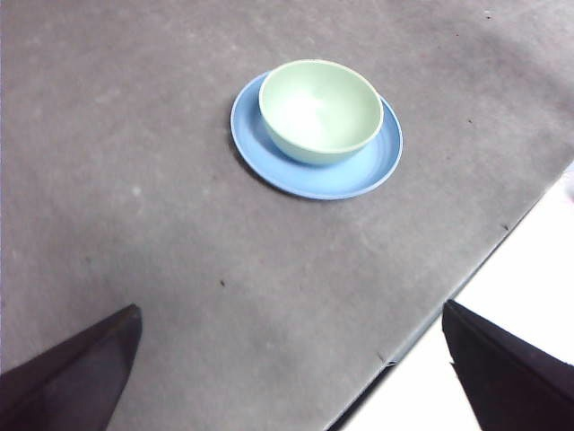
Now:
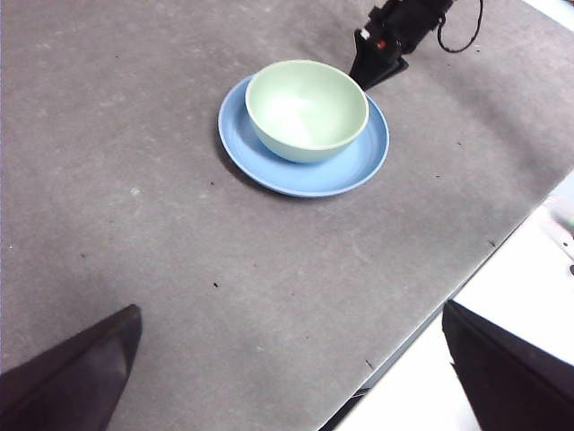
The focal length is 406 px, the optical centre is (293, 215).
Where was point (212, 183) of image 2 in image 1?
[214, 178]
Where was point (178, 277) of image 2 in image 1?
[184, 276]
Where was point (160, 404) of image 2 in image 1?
[172, 406]
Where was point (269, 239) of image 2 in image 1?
[274, 233]
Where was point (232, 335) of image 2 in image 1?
[241, 334]
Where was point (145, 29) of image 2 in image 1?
[138, 16]
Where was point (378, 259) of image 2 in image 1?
[387, 248]
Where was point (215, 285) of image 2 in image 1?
[222, 283]
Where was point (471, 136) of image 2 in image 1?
[482, 112]
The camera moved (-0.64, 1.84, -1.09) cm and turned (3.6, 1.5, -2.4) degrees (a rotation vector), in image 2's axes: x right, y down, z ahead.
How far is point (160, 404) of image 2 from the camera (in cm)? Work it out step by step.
In image 1: (172, 406)
Lens distortion: small
With the camera's turn undone = (172, 406) rotated by (-3.6, -1.5, 2.4) degrees = (147, 434)
Shift in y = 434 - 404 = 30 px
Pixels from centre = 434 - 215 = 219 px
Depth = (focal length * move down - pixels from centre * move ahead) / shift = (406 * 1.84 - 219 * (-1.09)) / 30 = (747.04 - (-238.71)) / 30 = 985.75 / 30 = 32.9 cm
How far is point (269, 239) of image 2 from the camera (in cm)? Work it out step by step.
In image 1: (274, 233)
Lens distortion: small
With the camera's turn undone = (274, 233) rotated by (-3.6, -1.5, 2.4) degrees = (262, 258)
Shift in y = 258 - 239 = 19 px
Pixels from centre = 258 - 215 = 43 px
Depth = (focal length * move down - pixels from centre * move ahead) / shift = (406 * 1.84 - 43 * (-1.09)) / 19 = (747.04 - (-46.87)) / 19 = 793.91 / 19 = 41.8 cm
